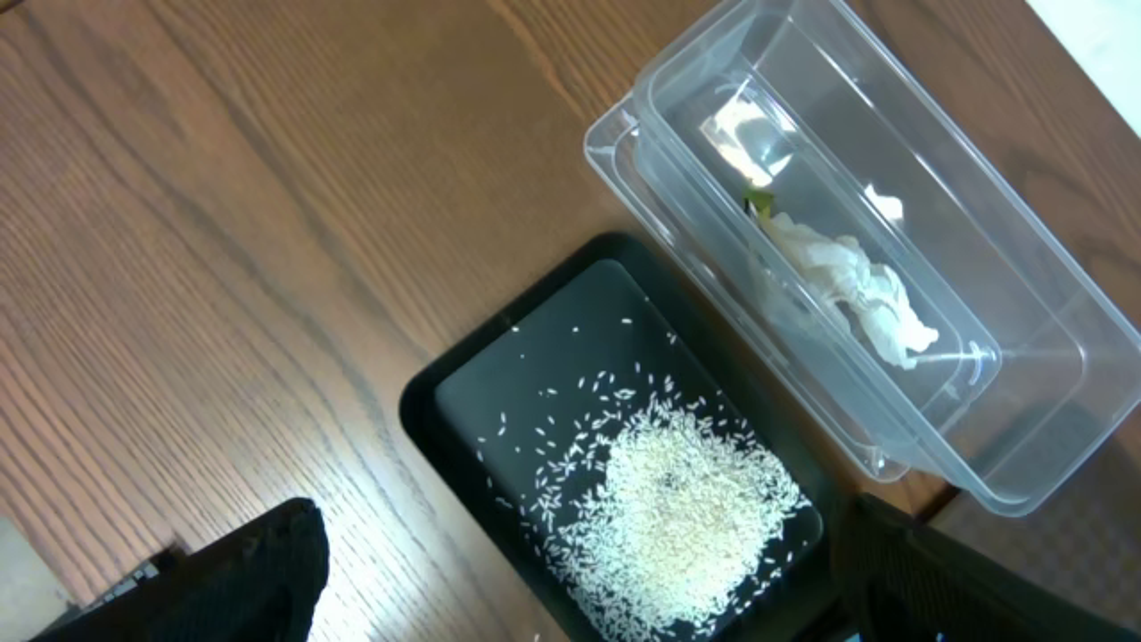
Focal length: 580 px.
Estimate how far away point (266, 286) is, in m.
0.384
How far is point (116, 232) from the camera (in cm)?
37.9
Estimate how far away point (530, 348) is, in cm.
39.3
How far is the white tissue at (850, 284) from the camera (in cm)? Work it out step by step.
Actual size ≈ 13.4 cm
Endpoints: (770, 219), (926, 346)
Size in the image = √((926 - 770)² + (346 - 219)²) = 201 px
Depth = focal length × actual size / size in the image = 580 × 13.4 / 201 = 38.7 cm
